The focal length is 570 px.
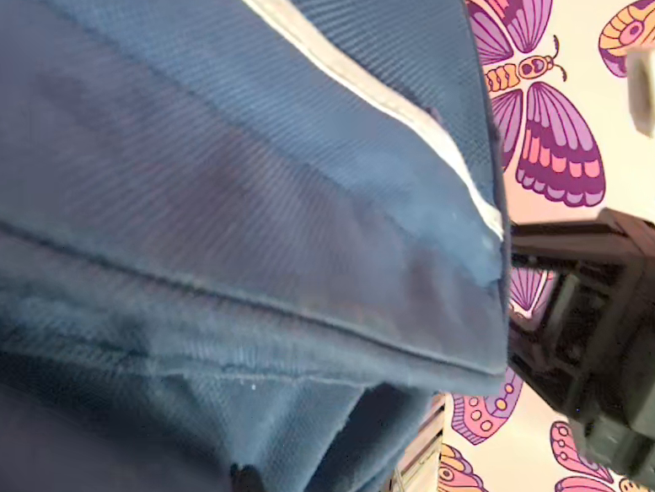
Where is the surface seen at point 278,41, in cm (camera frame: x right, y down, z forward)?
(-0.7, -2.8, 8.1)

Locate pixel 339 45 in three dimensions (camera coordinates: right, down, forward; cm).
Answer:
(0.2, -3.3, 9.8)

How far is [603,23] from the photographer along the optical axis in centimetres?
70.8

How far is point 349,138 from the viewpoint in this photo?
3.96 inches

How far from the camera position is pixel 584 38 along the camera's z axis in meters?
0.72

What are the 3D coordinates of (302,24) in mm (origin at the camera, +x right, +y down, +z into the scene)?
(-4, -33, 87)

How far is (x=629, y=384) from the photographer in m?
0.23

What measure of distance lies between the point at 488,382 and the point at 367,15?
0.09 metres

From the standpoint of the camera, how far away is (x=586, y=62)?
0.72 meters

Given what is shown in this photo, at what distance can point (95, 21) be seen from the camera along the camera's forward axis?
0.06m

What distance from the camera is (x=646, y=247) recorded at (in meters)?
0.24

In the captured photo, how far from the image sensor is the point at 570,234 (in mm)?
254

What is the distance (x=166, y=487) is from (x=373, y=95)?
0.07 metres

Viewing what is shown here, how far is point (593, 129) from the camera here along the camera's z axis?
0.72m
